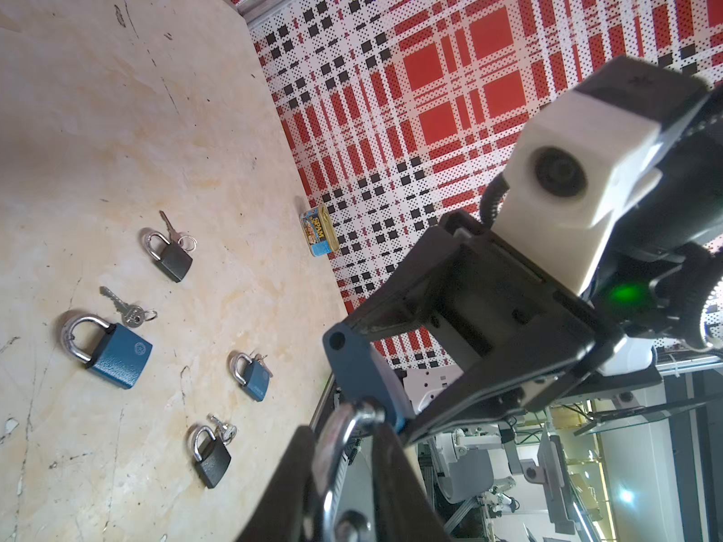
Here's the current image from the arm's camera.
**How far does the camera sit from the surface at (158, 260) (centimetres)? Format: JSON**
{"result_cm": 28.9}

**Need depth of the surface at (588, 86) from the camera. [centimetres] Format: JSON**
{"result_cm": 10.3}

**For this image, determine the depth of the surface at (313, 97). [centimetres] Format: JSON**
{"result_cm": 72.4}

